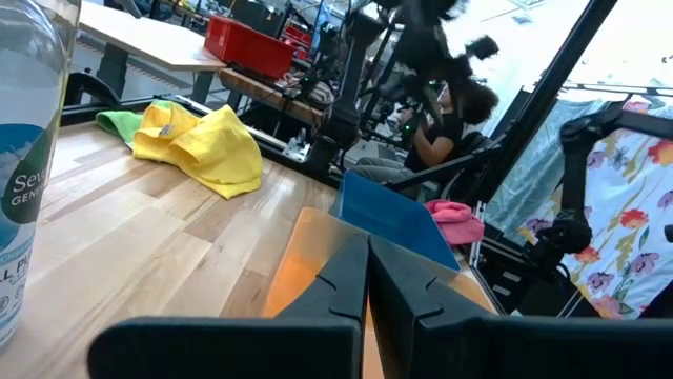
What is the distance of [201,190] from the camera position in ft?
1.62

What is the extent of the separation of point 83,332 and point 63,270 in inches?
2.68

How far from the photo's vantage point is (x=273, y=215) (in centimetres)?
52.2

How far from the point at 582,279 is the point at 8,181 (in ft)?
9.02

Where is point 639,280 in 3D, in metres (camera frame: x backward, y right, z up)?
(-1.852, 1.655, -0.482)

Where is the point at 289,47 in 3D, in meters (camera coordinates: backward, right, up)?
(-1.968, -0.286, 0.839)

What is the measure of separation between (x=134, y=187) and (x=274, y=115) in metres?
1.51

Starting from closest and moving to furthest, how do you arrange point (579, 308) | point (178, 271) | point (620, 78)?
point (178, 271) → point (579, 308) → point (620, 78)

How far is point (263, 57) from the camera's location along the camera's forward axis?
1929 millimetres

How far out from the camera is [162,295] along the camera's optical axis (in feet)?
0.98

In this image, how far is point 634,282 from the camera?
1.87 m

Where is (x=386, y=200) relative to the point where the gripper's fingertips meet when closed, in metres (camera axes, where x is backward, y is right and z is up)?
(-0.565, 0.084, 0.004)

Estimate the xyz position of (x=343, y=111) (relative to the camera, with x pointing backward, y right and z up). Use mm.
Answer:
(-721, 9, 173)

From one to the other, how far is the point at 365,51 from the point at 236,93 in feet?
4.31

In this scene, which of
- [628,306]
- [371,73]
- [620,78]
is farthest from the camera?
[620,78]

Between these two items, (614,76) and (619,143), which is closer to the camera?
(619,143)

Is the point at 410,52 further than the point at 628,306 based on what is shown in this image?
No

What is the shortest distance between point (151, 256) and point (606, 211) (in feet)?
8.90

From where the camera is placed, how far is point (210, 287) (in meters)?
0.33

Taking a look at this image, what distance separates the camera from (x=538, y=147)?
3.19 metres

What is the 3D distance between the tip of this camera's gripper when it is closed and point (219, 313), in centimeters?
24.8

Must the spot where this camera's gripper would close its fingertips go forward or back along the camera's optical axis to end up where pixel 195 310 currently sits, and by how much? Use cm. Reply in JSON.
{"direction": "forward", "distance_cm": 18.9}

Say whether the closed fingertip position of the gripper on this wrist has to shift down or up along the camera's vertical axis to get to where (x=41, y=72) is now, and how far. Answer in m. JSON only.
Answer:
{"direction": "up", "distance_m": 0.084}

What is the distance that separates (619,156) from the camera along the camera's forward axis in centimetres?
228.5

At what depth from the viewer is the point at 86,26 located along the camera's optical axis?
1.23 metres

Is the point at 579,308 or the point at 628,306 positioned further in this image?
the point at 579,308

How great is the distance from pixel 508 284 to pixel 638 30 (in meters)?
3.87
